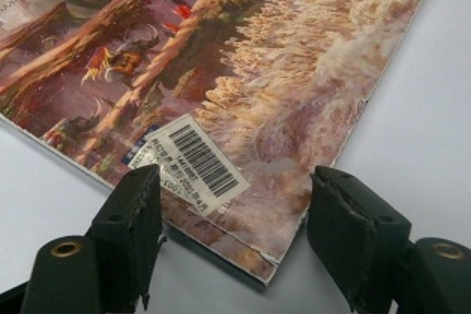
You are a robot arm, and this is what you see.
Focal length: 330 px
how wide the barcode sticker is (millimeters)?
Answer:
17
Give the depth of the magazine relative to the camera. Use millimeters.
Answer:
130
